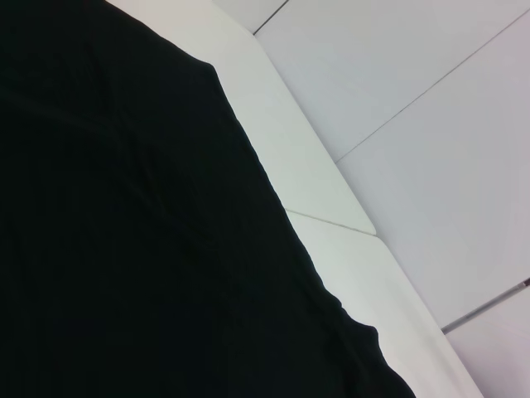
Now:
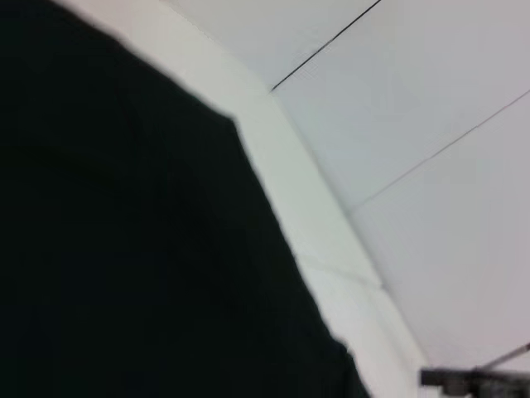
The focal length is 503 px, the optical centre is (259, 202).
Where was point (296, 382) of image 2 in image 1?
[289, 338]
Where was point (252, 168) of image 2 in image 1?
[235, 120]
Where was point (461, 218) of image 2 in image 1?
[454, 159]
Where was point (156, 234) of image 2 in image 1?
[131, 195]
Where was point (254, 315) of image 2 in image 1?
[243, 273]
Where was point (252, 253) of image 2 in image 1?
[239, 208]
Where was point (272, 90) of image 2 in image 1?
[253, 34]
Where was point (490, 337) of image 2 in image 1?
[486, 277]
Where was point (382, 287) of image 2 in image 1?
[376, 236]
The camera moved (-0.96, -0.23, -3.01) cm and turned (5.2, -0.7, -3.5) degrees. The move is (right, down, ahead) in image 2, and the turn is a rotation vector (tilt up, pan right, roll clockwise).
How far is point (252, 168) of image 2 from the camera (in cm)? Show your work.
Match in image 1: (235, 120)
Lens distortion: small
Without the rotation = (235, 120) rotated by (-5.2, 0.7, 3.5) degrees = (245, 165)
Disparity in x = 245 - 252 = -7 px, too small to triangulate
Estimated depth ≈ 76.4 cm
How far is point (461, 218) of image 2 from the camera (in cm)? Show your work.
Match in image 1: (454, 159)
Lens distortion: small
Without the rotation = (454, 159) rotated by (-5.2, 0.7, 3.5) degrees = (461, 217)
Disparity in y = 217 - 218 = -1 px, too small to triangulate
Estimated depth ≈ 94.8 cm
